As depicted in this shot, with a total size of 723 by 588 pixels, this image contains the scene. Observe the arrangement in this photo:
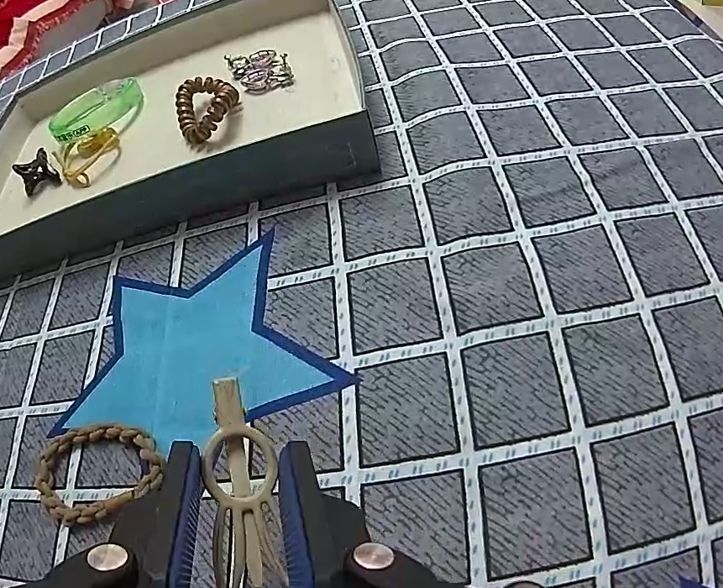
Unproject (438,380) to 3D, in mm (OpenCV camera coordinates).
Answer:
(28, 30, 179)

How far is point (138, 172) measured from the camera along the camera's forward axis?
28.5cm

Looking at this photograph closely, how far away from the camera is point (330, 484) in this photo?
6.49 inches

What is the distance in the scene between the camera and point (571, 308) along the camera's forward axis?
0.605 feet

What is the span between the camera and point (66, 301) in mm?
241

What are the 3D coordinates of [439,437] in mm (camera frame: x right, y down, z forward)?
(27, 47, 168)

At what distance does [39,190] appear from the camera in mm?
308

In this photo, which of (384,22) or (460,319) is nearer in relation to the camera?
(460,319)

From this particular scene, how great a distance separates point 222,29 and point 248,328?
0.28 m

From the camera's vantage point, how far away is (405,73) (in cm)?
28.8

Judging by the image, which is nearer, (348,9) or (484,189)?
(484,189)

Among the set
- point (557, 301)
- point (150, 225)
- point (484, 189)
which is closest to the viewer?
point (557, 301)

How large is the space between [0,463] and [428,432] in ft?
0.64

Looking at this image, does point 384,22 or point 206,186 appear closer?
point 206,186

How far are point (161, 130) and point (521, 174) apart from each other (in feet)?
0.73

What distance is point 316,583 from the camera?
6.8cm

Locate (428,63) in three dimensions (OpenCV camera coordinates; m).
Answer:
(0.046, -0.137, 0.289)

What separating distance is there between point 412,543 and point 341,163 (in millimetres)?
167

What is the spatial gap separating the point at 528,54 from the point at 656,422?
223 millimetres

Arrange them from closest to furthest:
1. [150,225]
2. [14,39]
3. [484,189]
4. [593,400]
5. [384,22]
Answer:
[593,400] < [484,189] < [150,225] < [384,22] < [14,39]

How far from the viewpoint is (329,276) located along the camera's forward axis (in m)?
0.21

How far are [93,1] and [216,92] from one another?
6.528 ft

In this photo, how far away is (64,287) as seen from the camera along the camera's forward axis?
0.25 meters
